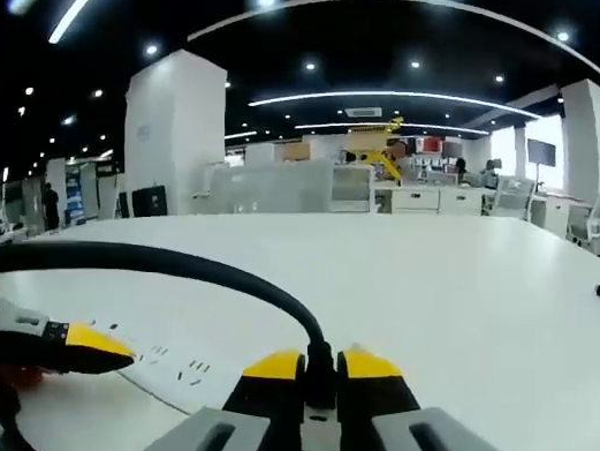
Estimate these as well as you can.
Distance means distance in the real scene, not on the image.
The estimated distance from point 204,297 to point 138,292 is 3.9 inches.
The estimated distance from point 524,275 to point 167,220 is 36.8 inches.
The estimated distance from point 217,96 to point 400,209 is 105.6 inches.
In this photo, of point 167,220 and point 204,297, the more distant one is point 167,220.
